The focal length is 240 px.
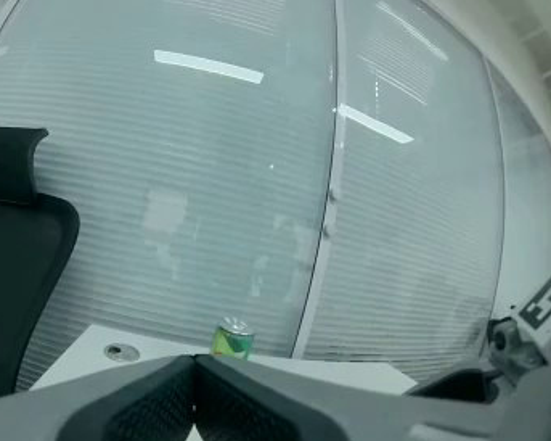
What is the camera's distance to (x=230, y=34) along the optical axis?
0.610 meters

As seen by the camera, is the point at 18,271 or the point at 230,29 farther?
the point at 230,29

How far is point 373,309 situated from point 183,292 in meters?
0.560

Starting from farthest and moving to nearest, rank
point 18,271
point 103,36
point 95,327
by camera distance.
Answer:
point 103,36
point 95,327
point 18,271

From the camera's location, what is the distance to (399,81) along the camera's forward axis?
0.838m

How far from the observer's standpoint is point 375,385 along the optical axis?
0.504 meters

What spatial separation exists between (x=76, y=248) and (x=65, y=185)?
0.159 metres

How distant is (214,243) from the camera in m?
0.562

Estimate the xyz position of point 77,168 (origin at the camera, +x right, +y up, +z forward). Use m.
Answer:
(-0.456, 0.138, 0.444)

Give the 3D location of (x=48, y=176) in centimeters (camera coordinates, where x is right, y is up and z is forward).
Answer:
(-52.9, 12.3, 41.3)

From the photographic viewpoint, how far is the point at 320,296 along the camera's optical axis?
2.145 feet

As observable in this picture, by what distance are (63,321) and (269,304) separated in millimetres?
528

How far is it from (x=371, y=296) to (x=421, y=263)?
0.789 ft

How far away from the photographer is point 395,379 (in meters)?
0.560

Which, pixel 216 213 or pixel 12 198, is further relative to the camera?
pixel 216 213

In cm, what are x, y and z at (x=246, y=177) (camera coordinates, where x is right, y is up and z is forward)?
(-6.9, 10.6, 60.0)

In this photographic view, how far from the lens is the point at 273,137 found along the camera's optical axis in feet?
2.077

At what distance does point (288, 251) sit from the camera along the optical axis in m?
0.630

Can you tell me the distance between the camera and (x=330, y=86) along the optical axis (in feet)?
2.340

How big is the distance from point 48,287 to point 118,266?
0.185 m

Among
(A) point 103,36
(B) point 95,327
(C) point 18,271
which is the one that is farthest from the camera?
(A) point 103,36

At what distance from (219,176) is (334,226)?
32.7 cm
